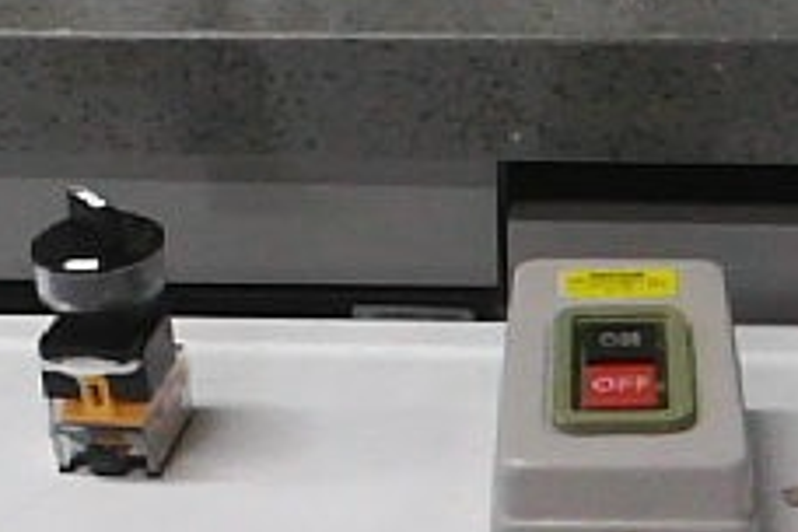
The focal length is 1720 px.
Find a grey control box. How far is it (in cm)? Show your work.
Pixel: (621, 463)
Opposite edges: (498, 448), (747, 448)
Apparent span = 747 - 498 = 249 px
True span ≈ 5.5 cm
Distance = focal length * true span / apparent span = 1720 * 5.5 / 249 = 38.0 cm
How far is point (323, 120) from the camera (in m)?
0.50
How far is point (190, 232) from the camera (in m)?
0.54
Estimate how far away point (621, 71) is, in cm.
48.8
